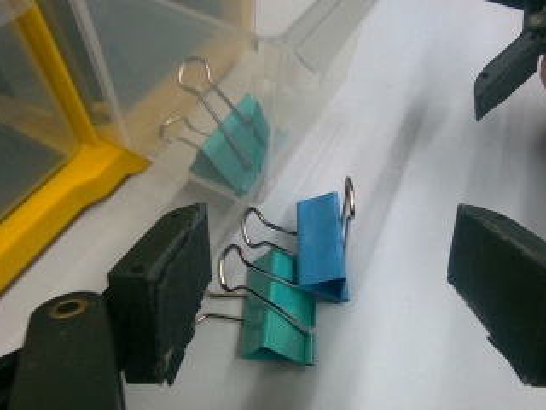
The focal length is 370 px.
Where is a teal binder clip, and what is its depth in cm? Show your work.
Pixel: (278, 308)
Edge pixels: (252, 359), (267, 253)
Size in the image = √((267 − 252)² + (359 − 253)²) = 107 px
Actual size ≈ 4.3 cm
Distance = focal length × actual size / size in the image = 370 × 4.3 / 107 = 14.9 cm
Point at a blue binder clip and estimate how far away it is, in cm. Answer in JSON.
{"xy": [321, 233], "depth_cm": 15.9}
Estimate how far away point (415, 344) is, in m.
0.16
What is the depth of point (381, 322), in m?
0.17
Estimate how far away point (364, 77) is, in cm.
27.0
